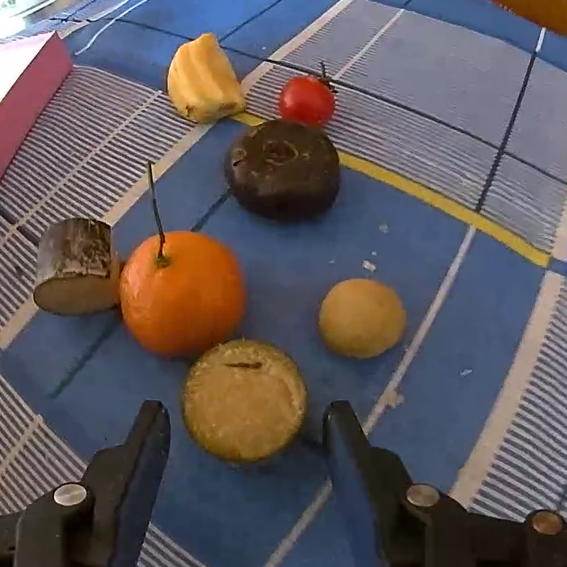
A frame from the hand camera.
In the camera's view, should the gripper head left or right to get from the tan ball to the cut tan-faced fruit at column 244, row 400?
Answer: Left
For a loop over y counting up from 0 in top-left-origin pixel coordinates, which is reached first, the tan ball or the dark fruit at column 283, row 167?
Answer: The dark fruit
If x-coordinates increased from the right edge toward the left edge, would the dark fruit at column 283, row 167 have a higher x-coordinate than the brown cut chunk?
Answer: No
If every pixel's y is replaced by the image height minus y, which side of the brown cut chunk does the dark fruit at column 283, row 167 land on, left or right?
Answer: Right
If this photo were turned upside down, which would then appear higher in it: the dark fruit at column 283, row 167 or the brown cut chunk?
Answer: The brown cut chunk
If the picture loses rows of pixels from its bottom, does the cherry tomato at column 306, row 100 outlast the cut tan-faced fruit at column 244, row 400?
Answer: Yes
